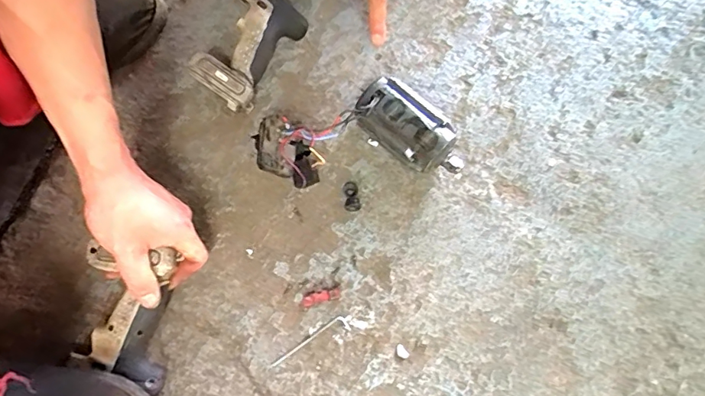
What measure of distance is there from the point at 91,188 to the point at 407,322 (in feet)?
1.104

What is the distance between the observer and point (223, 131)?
0.575 metres

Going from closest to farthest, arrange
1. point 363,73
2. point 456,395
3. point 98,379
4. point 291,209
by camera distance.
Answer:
point 98,379, point 456,395, point 291,209, point 363,73

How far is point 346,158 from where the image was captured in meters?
0.572

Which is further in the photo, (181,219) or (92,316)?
(92,316)

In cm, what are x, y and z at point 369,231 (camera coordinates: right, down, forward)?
(2.0, 3.8, 54.3)

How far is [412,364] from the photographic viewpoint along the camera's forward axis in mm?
498

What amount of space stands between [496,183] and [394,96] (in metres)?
0.165

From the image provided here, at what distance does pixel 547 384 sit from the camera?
49.8cm

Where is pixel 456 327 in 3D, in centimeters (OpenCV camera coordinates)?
(11.3, 14.0, 51.2)

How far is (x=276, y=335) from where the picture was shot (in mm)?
502

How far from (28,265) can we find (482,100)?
56.1 cm

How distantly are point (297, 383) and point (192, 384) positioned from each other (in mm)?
106

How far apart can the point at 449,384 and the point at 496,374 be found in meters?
0.051

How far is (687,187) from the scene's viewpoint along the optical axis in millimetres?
580

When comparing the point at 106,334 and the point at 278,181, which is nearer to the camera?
the point at 106,334

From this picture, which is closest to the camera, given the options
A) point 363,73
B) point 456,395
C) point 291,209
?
point 456,395

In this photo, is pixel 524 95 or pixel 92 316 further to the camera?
pixel 524 95

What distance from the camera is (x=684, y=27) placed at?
659 mm

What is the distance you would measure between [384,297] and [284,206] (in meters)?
0.154

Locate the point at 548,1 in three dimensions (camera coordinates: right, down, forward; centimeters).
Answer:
(27.5, -27.5, 66.4)

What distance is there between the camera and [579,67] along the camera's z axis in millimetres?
628

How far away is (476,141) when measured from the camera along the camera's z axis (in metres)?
0.585
